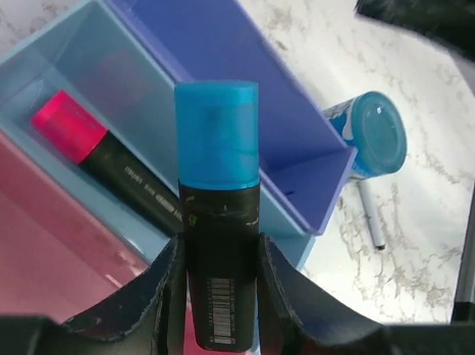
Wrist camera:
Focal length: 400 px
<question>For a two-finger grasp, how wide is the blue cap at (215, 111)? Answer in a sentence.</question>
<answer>To grasp the blue cap at (215, 111), the gripper must open about 2.5 cm.</answer>
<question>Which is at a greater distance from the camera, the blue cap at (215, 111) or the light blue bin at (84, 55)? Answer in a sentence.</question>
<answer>Between the blue cap at (215, 111) and the light blue bin at (84, 55), the one lying at greater depth is the light blue bin.</answer>
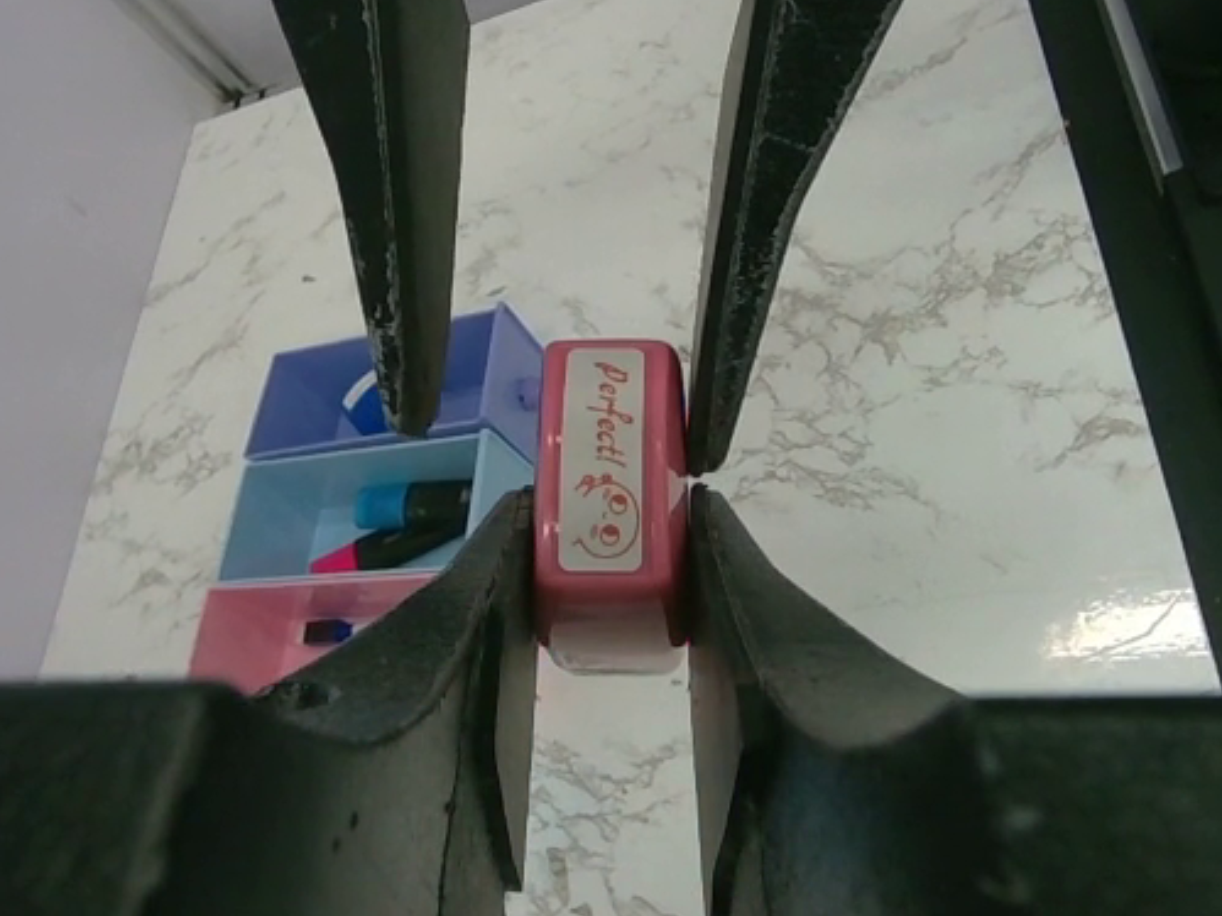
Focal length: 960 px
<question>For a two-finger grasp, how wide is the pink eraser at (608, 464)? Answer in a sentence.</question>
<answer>To grasp the pink eraser at (608, 464), the gripper must open about 1.9 cm.</answer>
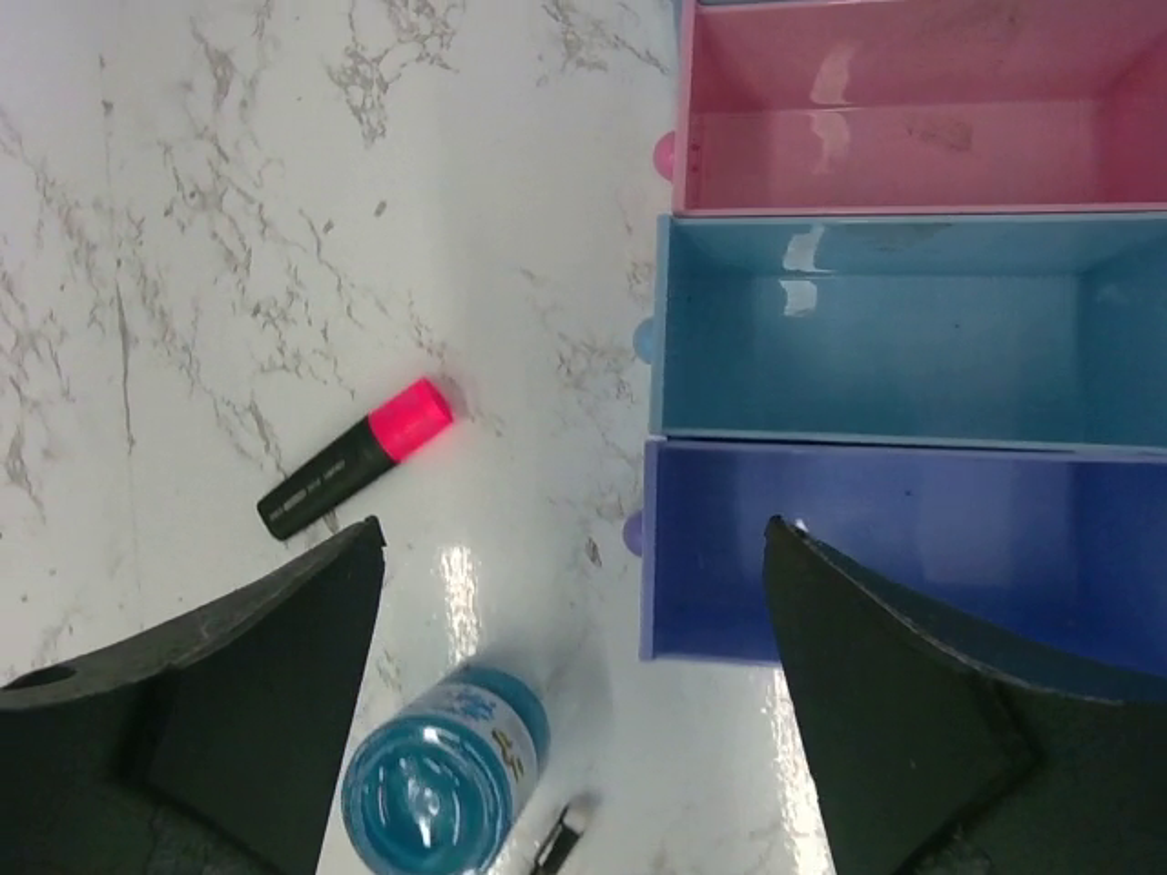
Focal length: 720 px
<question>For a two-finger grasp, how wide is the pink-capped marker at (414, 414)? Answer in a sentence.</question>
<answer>To grasp the pink-capped marker at (414, 414), the gripper must open about 2.5 cm.</answer>
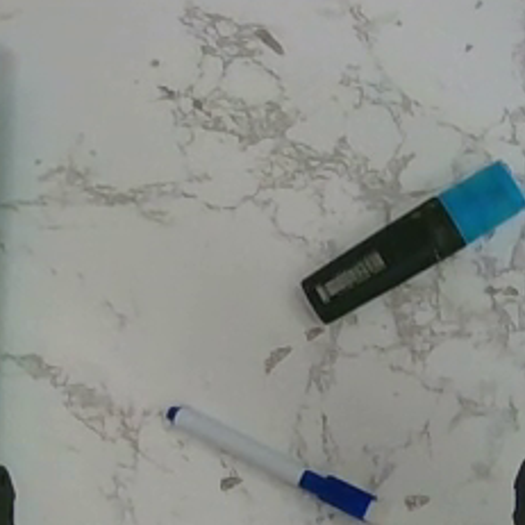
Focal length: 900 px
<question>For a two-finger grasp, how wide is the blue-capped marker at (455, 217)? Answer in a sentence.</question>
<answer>To grasp the blue-capped marker at (455, 217), the gripper must open about 2.6 cm.</answer>
